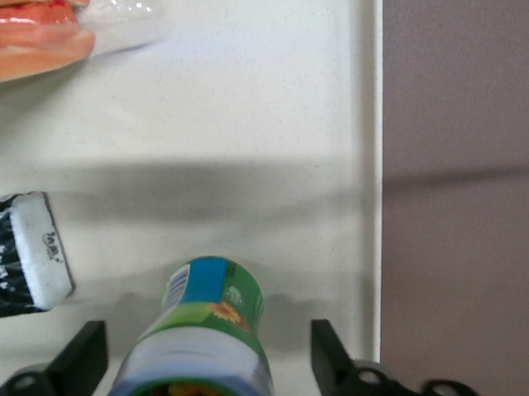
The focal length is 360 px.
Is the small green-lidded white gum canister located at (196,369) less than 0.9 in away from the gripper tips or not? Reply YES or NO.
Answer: NO
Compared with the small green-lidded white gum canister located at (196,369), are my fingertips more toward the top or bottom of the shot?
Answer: top
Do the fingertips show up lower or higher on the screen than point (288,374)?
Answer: higher
